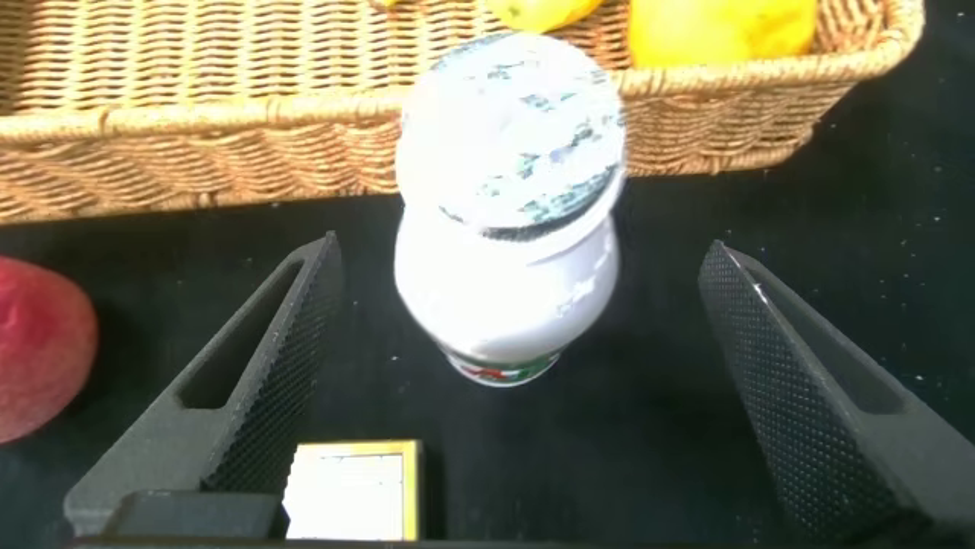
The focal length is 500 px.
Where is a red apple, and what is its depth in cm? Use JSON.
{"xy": [49, 325], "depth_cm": 17.7}
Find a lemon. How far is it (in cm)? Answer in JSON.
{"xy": [686, 31], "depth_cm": 17.6}
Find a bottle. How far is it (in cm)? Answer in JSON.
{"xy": [523, 279], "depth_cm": 8.4}
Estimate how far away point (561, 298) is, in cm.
9.2
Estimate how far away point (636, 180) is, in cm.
21.0
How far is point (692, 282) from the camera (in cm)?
19.5
